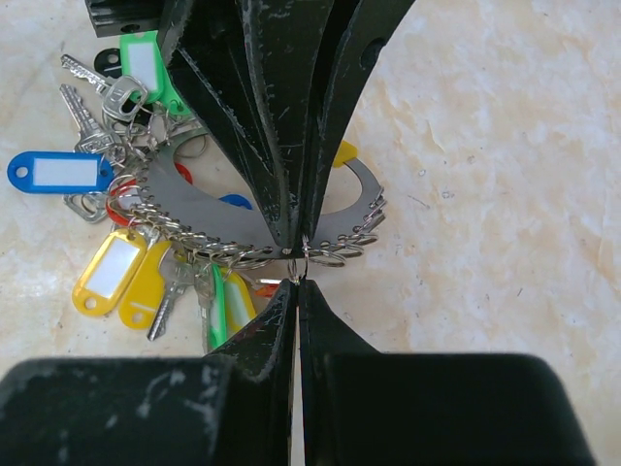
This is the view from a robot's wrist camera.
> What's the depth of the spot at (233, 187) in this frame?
About 22.7cm
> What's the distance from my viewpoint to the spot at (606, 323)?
About 30.3cm
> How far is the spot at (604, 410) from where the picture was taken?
About 28.8cm
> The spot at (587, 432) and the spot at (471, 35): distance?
About 32.0cm
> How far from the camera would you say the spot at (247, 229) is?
About 16.7cm
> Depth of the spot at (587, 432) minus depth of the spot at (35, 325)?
About 9.3cm
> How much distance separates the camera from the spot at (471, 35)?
About 30.8cm
